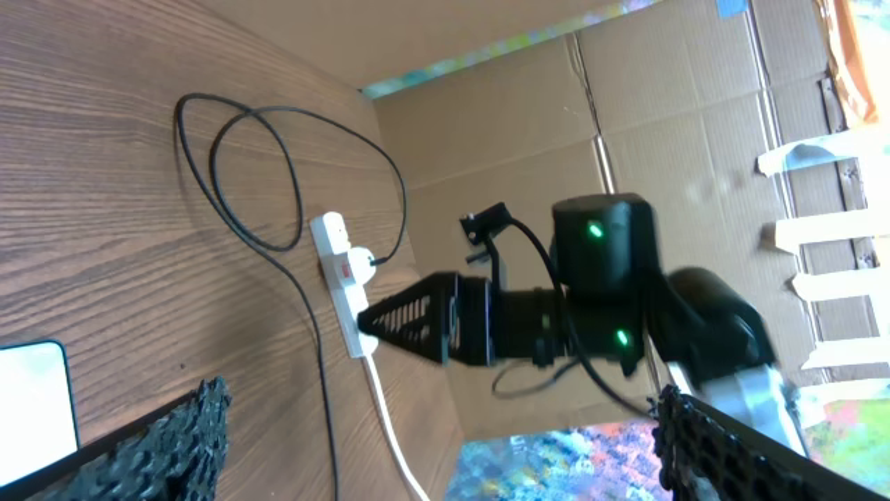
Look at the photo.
Looking down the gripper's axis, the fingertips are behind the phone near column 38, row 422 by 118mm.
Lining the jaws up with the phone near column 38, row 422 requires a translation of 236mm to the left and 131mm down.
